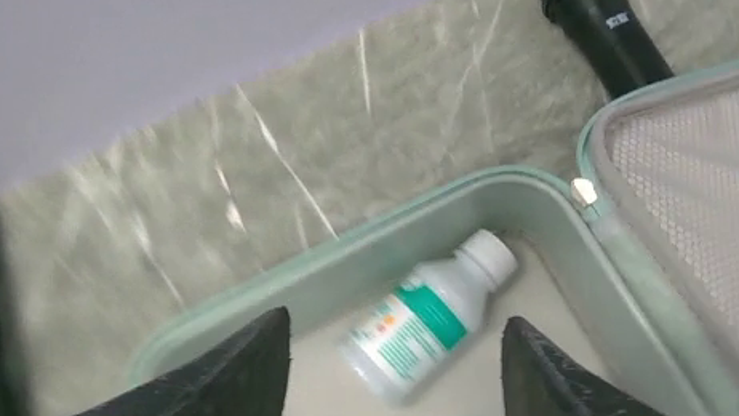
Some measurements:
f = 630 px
approx. length of the white bottle: 9.7 cm
breadth of the white bottle: 4.3 cm
